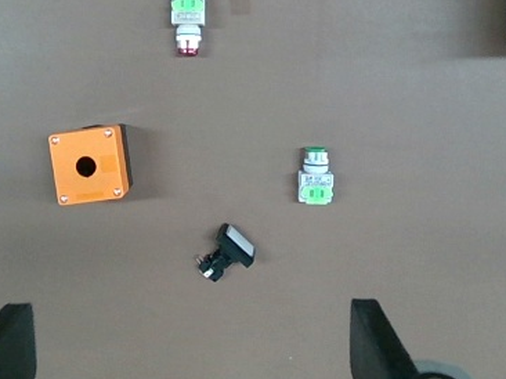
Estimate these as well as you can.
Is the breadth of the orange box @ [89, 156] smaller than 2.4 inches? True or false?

false

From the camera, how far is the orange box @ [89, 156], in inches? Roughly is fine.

approx. 23 inches

